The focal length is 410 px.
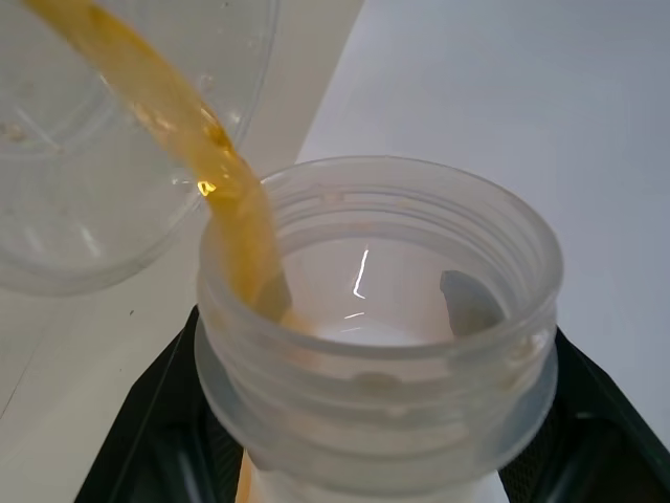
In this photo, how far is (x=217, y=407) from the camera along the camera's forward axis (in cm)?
6.6

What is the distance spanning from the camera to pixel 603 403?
0.066 metres

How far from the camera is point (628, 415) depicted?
65 mm

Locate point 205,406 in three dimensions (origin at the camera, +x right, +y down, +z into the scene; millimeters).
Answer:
(-20, 24, 65)

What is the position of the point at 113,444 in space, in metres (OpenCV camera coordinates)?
(-0.032, 0.028, 0.060)

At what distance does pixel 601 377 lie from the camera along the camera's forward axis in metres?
0.070

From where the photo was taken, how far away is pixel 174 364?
67mm

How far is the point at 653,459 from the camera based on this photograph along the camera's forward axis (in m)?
0.059

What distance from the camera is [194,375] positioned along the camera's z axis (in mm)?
65

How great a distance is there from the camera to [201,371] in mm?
67

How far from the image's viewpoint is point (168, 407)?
2.50 inches
